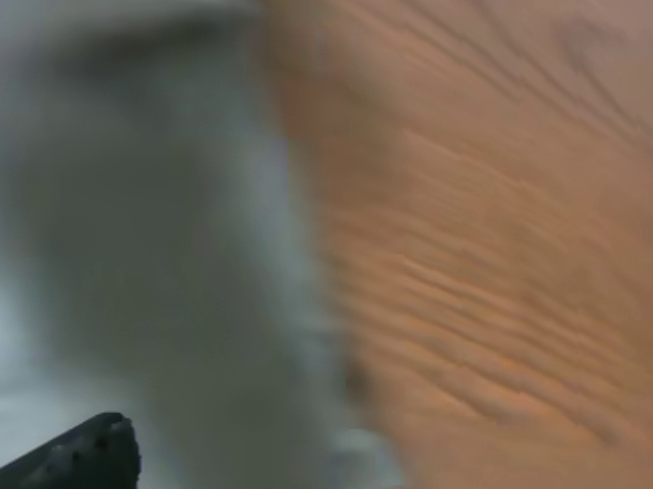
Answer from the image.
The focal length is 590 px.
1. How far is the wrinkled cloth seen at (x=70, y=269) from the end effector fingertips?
14.3 cm
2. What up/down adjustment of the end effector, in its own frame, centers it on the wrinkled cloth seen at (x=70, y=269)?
down: 2.1 cm
